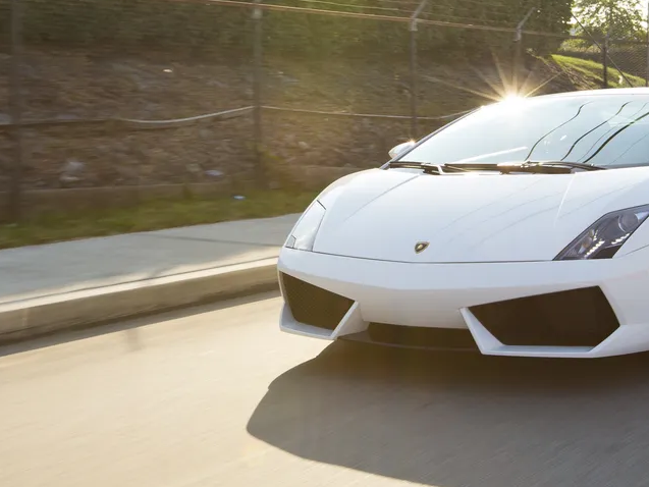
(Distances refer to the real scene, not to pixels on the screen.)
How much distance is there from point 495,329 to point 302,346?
138 cm

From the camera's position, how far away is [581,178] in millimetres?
5273

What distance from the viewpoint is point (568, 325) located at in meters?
4.73

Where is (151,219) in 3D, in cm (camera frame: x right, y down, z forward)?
(-146, -20, 1011)

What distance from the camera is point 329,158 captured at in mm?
14038

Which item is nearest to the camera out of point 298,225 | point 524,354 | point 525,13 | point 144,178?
point 524,354

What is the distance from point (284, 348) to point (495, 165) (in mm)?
1343

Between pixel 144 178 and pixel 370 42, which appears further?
pixel 370 42

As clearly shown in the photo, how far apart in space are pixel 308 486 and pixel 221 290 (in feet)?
12.0

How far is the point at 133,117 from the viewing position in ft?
41.5

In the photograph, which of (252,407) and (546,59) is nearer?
(252,407)

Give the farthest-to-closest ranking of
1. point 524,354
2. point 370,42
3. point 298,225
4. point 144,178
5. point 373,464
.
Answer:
point 370,42, point 144,178, point 298,225, point 524,354, point 373,464

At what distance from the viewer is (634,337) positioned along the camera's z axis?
4769 millimetres

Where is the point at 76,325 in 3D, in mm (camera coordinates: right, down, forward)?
(-1332, 440, 6455)

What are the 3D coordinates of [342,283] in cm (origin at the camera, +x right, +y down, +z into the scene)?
(7, 16, 495)

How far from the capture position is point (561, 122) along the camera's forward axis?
20.2ft

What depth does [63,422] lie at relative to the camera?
4606 mm

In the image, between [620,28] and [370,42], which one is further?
[620,28]

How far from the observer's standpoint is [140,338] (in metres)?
6.19

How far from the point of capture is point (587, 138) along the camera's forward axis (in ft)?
19.3

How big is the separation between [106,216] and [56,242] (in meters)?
1.31

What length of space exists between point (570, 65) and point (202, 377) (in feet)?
65.9

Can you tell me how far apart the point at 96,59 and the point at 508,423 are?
10633 millimetres
